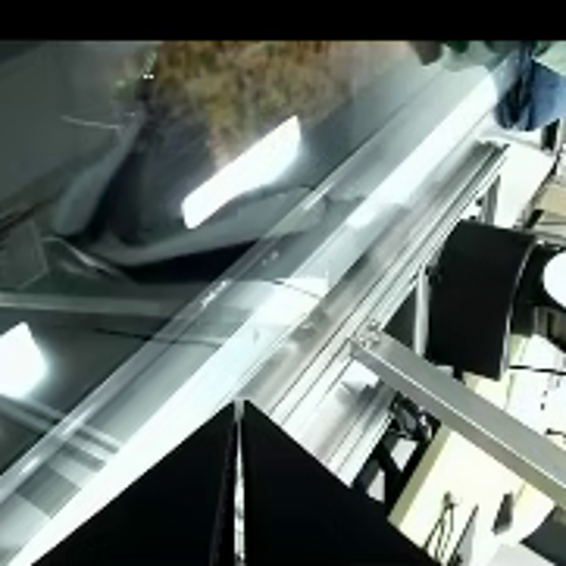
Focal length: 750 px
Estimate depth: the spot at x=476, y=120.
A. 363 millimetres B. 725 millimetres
B
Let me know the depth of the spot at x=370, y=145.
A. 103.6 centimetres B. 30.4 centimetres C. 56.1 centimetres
C
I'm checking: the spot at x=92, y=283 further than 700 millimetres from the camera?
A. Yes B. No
B
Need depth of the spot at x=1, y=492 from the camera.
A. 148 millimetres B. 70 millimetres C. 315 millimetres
C
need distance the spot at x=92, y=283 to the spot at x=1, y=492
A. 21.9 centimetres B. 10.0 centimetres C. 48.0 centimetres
B
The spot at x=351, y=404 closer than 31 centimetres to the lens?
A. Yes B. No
B
